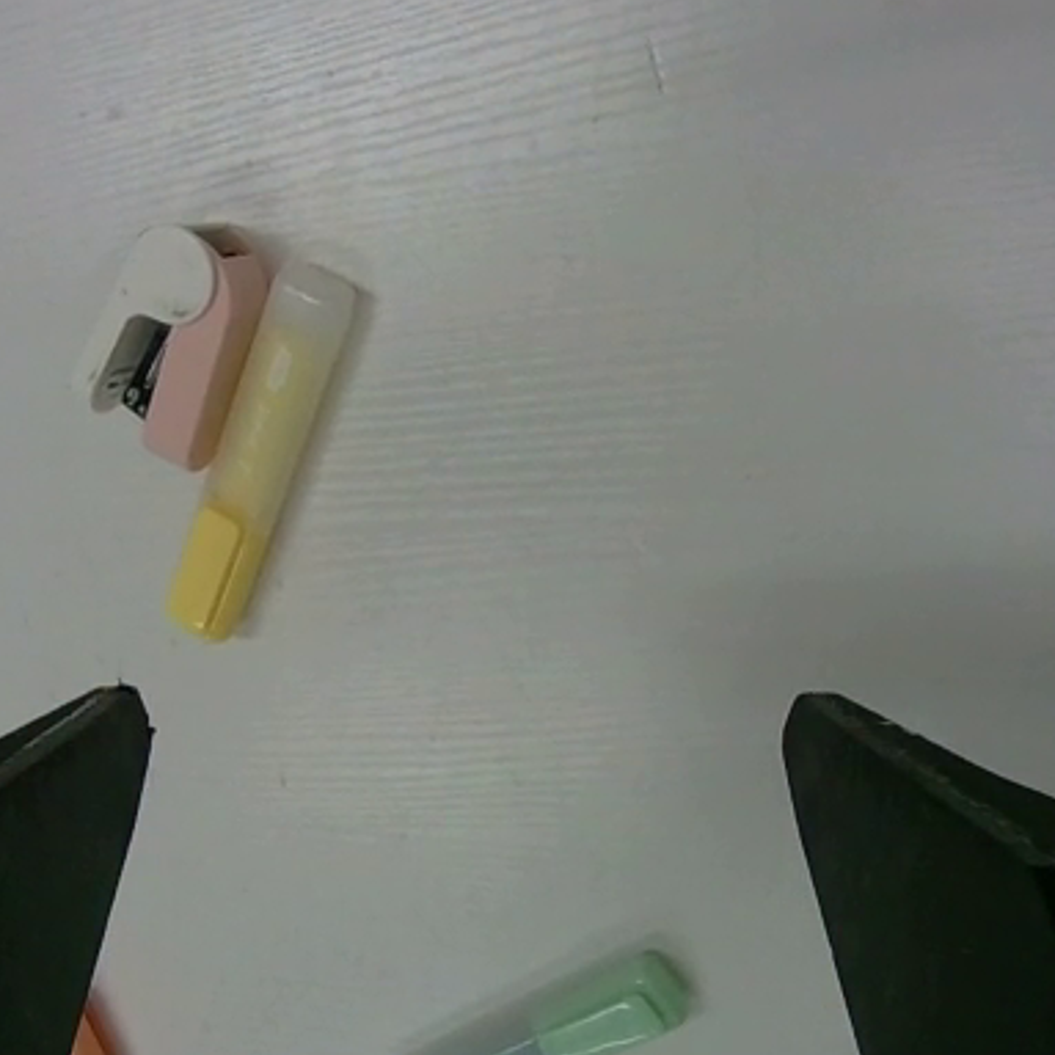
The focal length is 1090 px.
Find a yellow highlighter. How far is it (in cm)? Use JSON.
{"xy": [312, 304], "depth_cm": 29.2}
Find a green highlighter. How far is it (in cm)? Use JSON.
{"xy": [629, 1001], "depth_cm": 31.8}
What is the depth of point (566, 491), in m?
0.29
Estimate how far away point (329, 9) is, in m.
0.28
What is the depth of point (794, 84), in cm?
24.6
